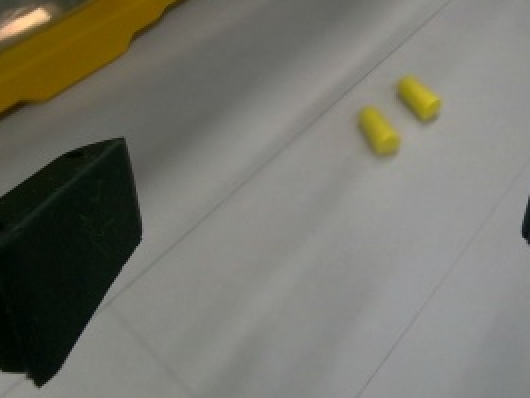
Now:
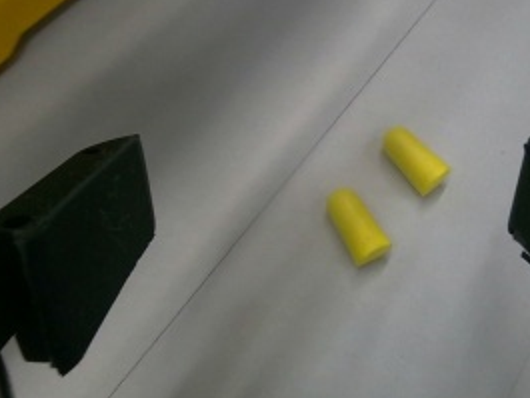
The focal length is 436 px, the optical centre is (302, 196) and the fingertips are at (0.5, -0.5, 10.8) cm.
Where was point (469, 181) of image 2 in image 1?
[455, 117]
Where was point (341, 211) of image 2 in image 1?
[366, 117]
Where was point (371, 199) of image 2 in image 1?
[387, 115]
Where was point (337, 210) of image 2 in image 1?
[364, 117]
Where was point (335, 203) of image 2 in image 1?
[362, 113]
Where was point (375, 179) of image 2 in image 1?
[390, 108]
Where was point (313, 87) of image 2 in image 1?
[350, 54]
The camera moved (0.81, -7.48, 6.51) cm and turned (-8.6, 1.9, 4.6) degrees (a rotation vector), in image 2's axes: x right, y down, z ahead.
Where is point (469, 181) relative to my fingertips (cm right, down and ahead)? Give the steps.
Match in image 1: (455, 117)
Lens distortion: small
With the camera's turn undone = (455, 117) rotated by (8.6, -1.9, -4.6) degrees = (435, 36)
Parallax in y = 36 − 181 = -145 px
Pixels from centre = 36 − 196 = -160 px
Depth = (focal length × move down − pixels from centre × move ahead) / parallax = (436 × (-7.48) − (-160) × 6.51) / (-145) = (-3261.28 − (-1041.6)) / (-145) = -2219.68 / (-145) = 15.3 cm
Right of the camera = (x − centre x) × depth / focal length = (469 − 302) × 15.3 / 436 = 5.9 cm
Down from the camera = (y − centre y) × depth / focal length = (181 − 196) × 15.3 / 436 = -0.5 cm
Offset = (right, down, depth) − fingertips = (5.9, -0.5, 15.3) − (0.5, -0.5, 10.8) = (5.4, 0.0, 4.5) cm
Is that point where the fingertips would close? no
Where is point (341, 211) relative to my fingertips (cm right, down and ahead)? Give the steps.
Match in image 1: (366, 117)
Lens distortion: small
With the camera's turn undone = (366, 117) rotated by (8.6, -1.9, -4.6) degrees = (344, 43)
Parallax in y = 43 − 211 = -168 px
Pixels from centre = 43 − 196 = -153 px
Depth = (focal length × move down − pixels from centre × move ahead) / parallax = (436 × (-7.48) − (-153) × 6.51) / (-168) = (-3261.28 − (-996.03)) / (-168) = -2265.25 / (-168) = 13.5 cm
Right of the camera = (x − centre x) × depth / focal length = (341 − 302) × 13.5 / 436 = 1.2 cm
Down from the camera = (y − centre y) × depth / focal length = (211 − 196) × 13.5 / 436 = 0.5 cm
Offset = (right, down, depth) − fingertips = (1.2, 0.5, 13.5) − (0.5, -0.5, 10.8) = (0.7, 1.0, 2.7) cm
Is that point where the fingertips would close? no
